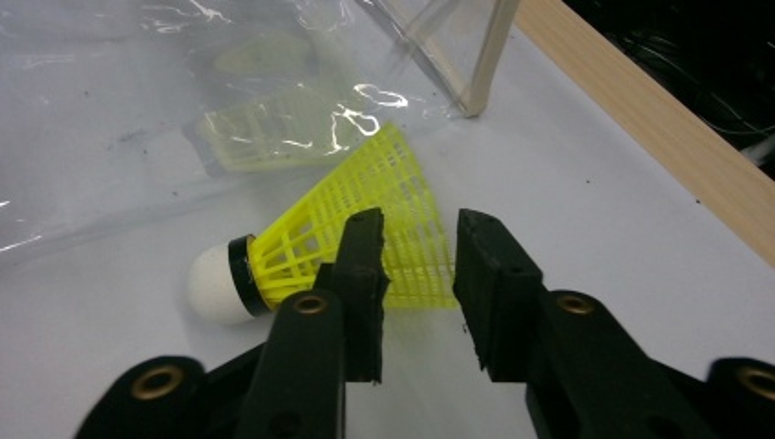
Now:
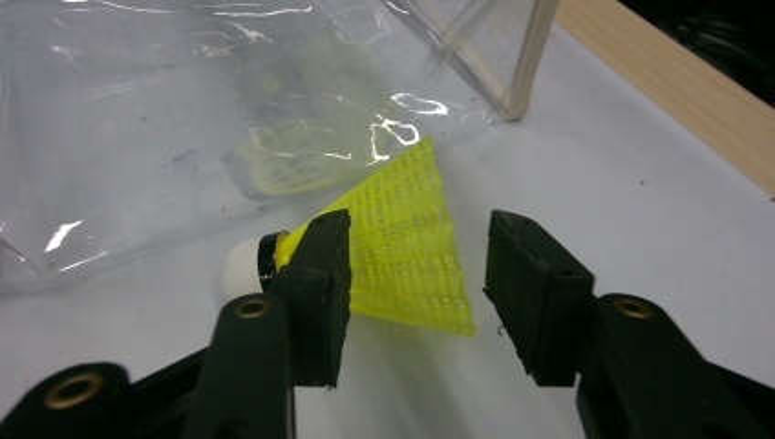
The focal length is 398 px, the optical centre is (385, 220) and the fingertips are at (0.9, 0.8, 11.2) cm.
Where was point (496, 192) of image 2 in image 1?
[454, 187]
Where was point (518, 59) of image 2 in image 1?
[478, 57]
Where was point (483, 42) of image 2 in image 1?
[445, 39]
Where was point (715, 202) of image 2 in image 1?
[651, 202]
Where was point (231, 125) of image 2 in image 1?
[184, 106]
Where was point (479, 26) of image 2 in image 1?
[442, 22]
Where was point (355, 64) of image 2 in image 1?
[317, 52]
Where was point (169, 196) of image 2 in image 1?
[115, 178]
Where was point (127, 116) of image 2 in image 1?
[65, 89]
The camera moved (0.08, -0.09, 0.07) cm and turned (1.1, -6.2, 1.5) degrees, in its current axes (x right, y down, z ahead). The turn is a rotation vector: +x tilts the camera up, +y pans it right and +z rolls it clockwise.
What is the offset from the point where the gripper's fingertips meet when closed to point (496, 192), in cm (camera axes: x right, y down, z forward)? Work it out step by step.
Match in image 1: (454, 187)
Lens distortion: small
Without the rotation = (454, 187) rotated by (-1.1, 6.2, -1.5) degrees = (498, 192)
Disparity in x = 498 - 496 = 2 px, too small to triangulate
Depth by eye ~ 17.5 cm
Right of the camera = (x - centre x) * depth / focal length = (496 - 385) * 17.5 / 398 = 4.9 cm
Down from the camera = (y - centre y) * depth / focal length = (192 - 220) * 17.5 / 398 = -1.2 cm
From the fingertips = (right, down, depth) - fingertips = (4.9, -1.2, 17.5) - (0.9, 0.8, 11.2) = (4.0, -2.0, 6.3) cm
Is that point where the fingertips would close? no
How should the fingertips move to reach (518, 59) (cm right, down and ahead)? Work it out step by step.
Match in image 1: (478, 57)
Lens distortion: small
Without the rotation = (478, 57) rotated by (-1.1, 6.2, -1.5) degrees = (519, 58)
Disparity in x = 519 - 518 = 1 px, too small to triangulate
Depth by eye ~ 17.5 cm
Right of the camera = (x - centre x) * depth / focal length = (518 - 385) * 17.5 / 398 = 5.8 cm
Down from the camera = (y - centre y) * depth / focal length = (59 - 220) * 17.5 / 398 = -7.1 cm
From the fingertips = (right, down, depth) - fingertips = (5.8, -7.1, 17.5) - (0.9, 0.8, 11.2) = (4.9, -7.9, 6.3) cm
Is that point where the fingertips would close? no
